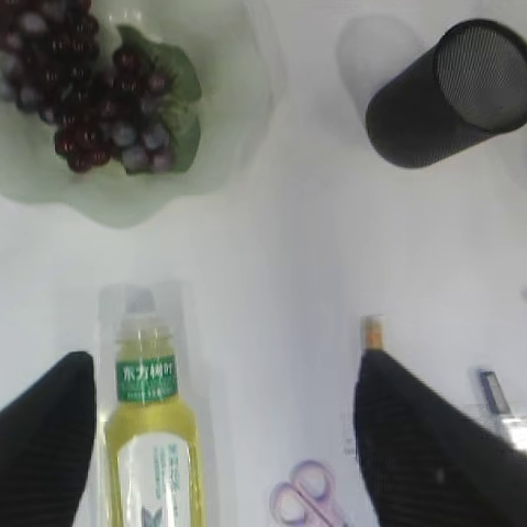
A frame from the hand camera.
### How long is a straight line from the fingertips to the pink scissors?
It's 34.1 cm.

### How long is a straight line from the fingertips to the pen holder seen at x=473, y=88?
It's 40.5 cm.

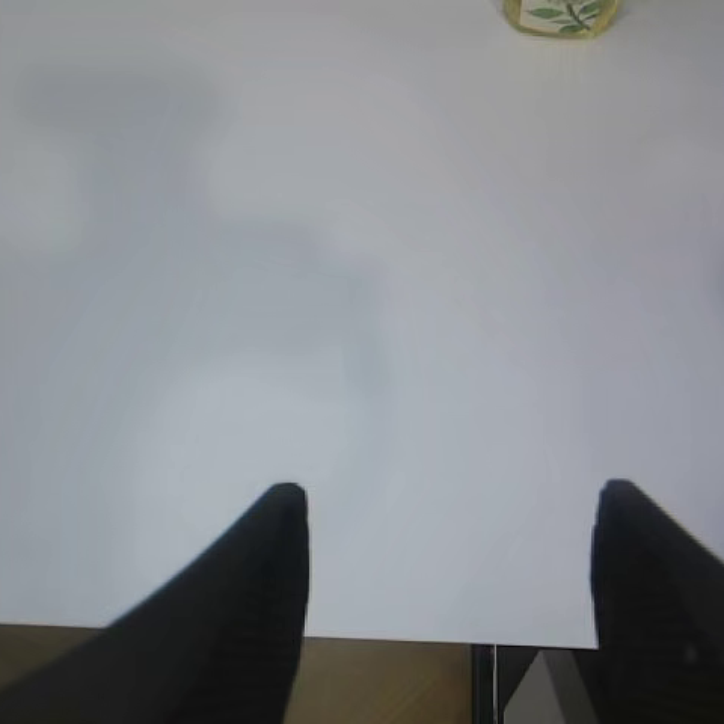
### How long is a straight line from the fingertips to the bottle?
It's 33.0 cm.

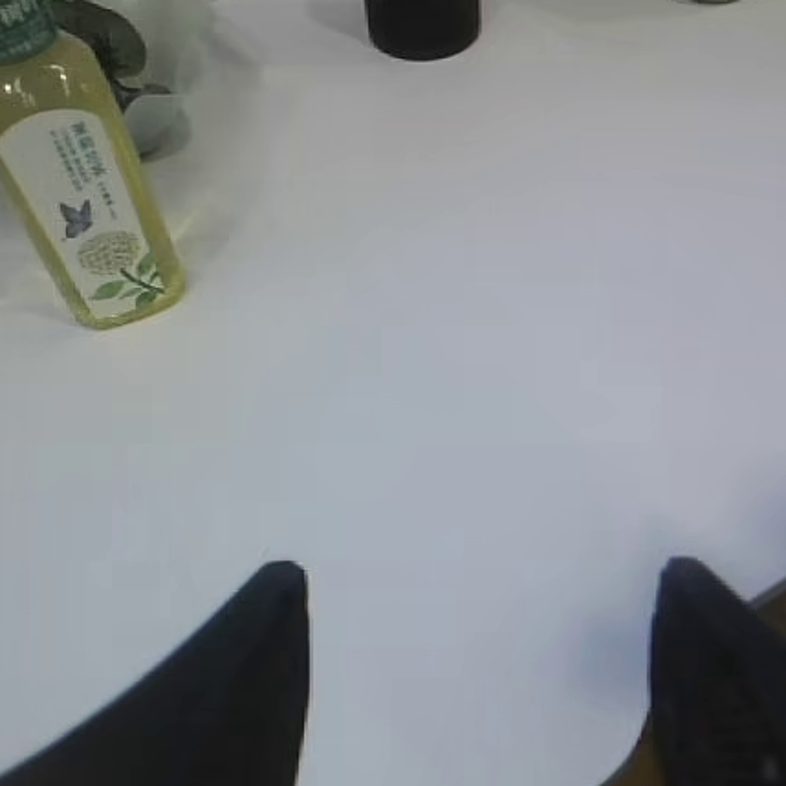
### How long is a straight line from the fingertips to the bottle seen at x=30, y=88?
It's 34.6 cm.

